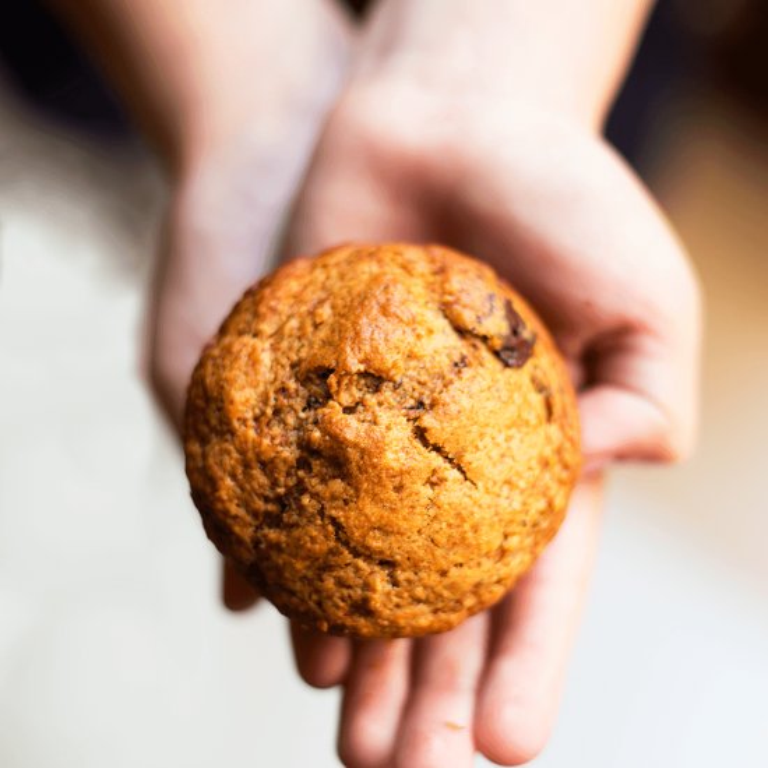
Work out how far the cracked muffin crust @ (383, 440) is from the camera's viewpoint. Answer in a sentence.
The camera sees the cracked muffin crust @ (383, 440) at a depth of 247 millimetres.

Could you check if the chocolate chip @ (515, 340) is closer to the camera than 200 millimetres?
Nope

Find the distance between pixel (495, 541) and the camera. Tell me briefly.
The scene depth at pixel (495, 541) is 252 millimetres.

